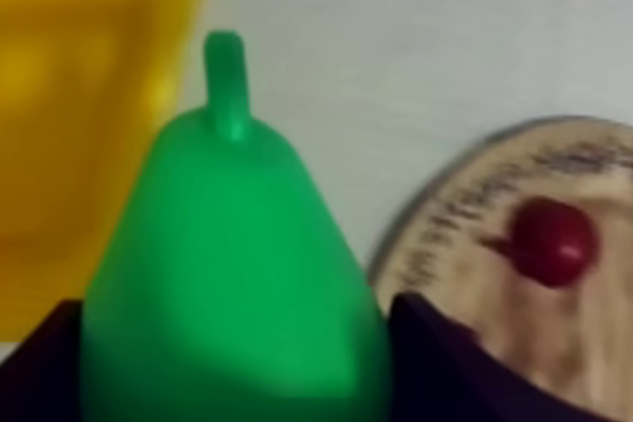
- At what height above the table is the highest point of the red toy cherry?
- Its top is 5.0 cm up.
